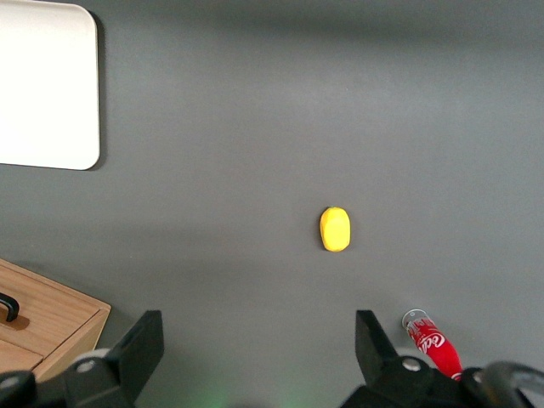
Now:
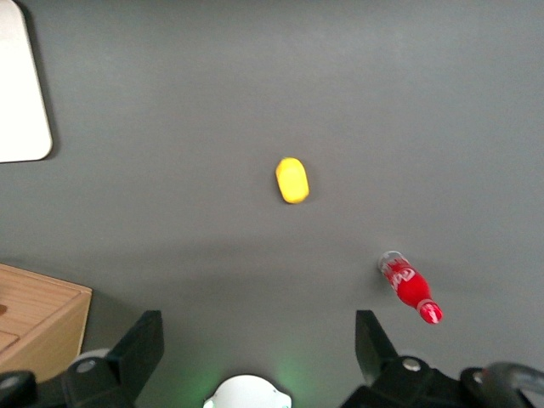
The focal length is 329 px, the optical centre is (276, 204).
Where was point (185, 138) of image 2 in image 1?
[235, 171]
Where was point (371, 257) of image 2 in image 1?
[398, 313]
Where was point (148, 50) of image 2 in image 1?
[214, 81]
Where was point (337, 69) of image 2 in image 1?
[396, 128]
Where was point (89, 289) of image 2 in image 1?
[108, 306]
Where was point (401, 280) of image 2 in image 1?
[431, 345]
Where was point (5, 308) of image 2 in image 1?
[28, 320]
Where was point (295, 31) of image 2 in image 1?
[362, 87]
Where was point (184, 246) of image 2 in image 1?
[213, 277]
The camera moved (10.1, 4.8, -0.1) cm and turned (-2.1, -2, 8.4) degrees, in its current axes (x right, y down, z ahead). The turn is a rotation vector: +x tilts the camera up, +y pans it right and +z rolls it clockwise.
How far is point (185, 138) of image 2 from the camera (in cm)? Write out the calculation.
Match in image 1: (235, 171)
Lens distortion: small
Corrected for the turn = (235, 171) rotated by (2.1, 2, -8.4) degrees = (241, 164)
Parallax in x = 241 - 185 = 56 px
Pixels from centre = 241 - 276 = -35 px
Depth = (focal length × move right - pixels from centre × move ahead) / parallax = (329 × 10.1 - (-35) × (-0.1)) / 56 = (3322.9 - 3.5) / 56 = 3319.4 / 56 = 59.3 cm
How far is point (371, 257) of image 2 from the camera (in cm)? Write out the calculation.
Match in image 1: (398, 313)
Lens distortion: small
Corrected for the turn = (398, 313) rotated by (2.1, 2, -8.4) degrees = (424, 281)
Parallax in x = 424 - 371 = 53 px
Pixels from centre = 424 - 276 = 148 px
Depth = (focal length × move right - pixels from centre × move ahead) / parallax = (329 × 10.1 - 148 × (-0.1)) / 53 = (3322.9 - (-14.8)) / 53 = 3337.7 / 53 = 63.0 cm
